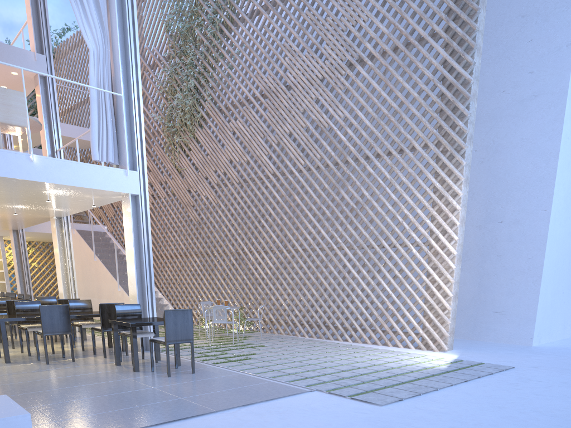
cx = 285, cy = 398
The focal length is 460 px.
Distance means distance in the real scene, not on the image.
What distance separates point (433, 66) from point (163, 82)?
3.30 meters

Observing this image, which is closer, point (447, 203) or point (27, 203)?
point (447, 203)

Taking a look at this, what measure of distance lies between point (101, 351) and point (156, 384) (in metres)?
1.44

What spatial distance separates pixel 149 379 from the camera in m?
2.78

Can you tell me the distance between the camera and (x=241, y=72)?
15.9 feet

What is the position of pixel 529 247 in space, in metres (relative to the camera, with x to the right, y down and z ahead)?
(2.25, -1.39, 4.23)

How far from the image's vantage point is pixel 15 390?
8.17ft

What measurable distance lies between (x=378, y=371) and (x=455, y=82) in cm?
236

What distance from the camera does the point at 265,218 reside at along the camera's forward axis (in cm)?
682

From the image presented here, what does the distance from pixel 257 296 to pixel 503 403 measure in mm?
3501

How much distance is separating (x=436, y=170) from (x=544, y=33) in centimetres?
158

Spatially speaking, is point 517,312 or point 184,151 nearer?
point 517,312

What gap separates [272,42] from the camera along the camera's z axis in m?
4.59

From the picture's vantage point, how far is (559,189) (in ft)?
13.4

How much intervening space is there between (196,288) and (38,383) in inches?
145

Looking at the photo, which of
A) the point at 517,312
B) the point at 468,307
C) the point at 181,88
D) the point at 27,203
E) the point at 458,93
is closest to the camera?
the point at 458,93

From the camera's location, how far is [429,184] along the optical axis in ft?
15.9

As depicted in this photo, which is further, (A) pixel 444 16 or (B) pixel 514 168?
(B) pixel 514 168

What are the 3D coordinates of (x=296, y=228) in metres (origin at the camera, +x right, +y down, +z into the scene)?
(0.12, -1.78, 4.81)

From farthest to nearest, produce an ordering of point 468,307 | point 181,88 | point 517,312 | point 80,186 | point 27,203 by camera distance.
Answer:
point 181,88 → point 468,307 → point 517,312 → point 27,203 → point 80,186

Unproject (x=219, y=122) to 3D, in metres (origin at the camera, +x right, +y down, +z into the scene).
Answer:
(-0.74, -3.12, 5.18)

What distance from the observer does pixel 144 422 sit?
195 cm

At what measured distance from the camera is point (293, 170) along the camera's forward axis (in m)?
4.63
